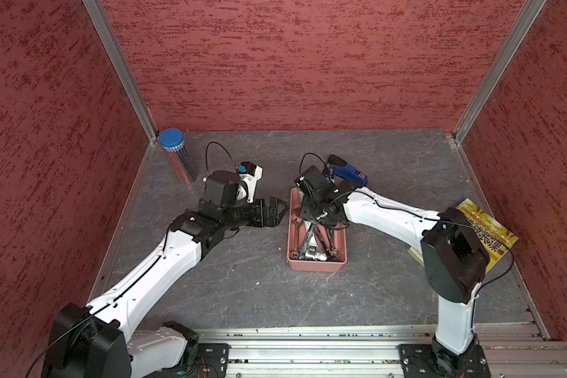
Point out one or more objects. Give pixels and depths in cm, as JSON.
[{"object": "blue capped pencil tube", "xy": [171, 140], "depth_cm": 93.7}]
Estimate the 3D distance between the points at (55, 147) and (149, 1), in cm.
45.9
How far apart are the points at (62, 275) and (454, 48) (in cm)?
126.4
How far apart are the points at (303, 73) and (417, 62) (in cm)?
36.9
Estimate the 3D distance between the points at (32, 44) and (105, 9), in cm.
27.8
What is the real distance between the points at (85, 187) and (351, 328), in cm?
79.9
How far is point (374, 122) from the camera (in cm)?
123.2
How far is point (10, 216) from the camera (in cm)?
64.1
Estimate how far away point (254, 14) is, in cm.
90.7
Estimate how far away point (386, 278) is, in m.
0.89
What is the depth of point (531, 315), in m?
0.85
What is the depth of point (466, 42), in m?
0.98
